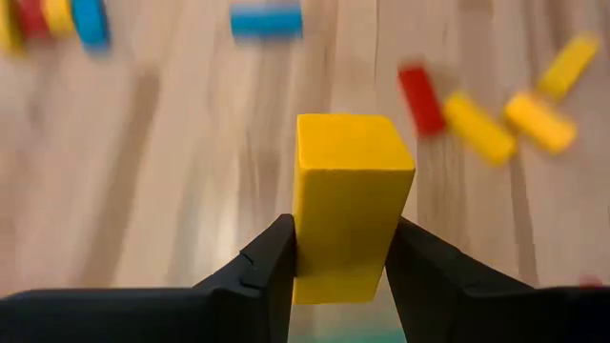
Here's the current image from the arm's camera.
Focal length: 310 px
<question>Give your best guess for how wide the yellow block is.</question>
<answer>1.1 inches</answer>
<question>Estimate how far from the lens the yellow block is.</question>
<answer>3.2 inches</answer>
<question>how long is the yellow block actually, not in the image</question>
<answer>2.5 inches</answer>
